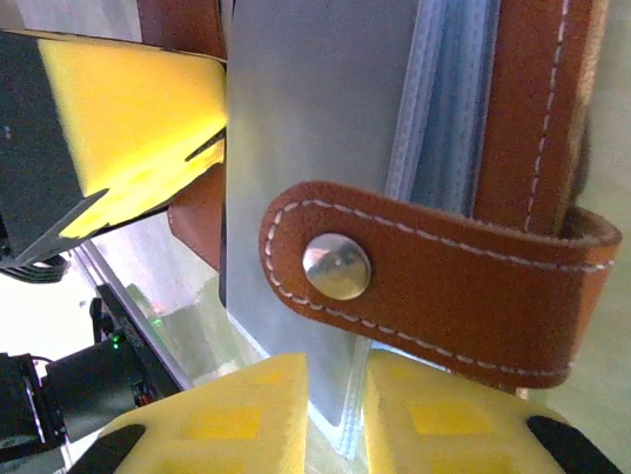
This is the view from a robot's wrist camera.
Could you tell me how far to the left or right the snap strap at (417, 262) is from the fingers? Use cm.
Estimate: 1.0 cm right.
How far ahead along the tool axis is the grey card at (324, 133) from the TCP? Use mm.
That'd be 10 mm.
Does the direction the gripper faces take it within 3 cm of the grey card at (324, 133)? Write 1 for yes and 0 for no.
0
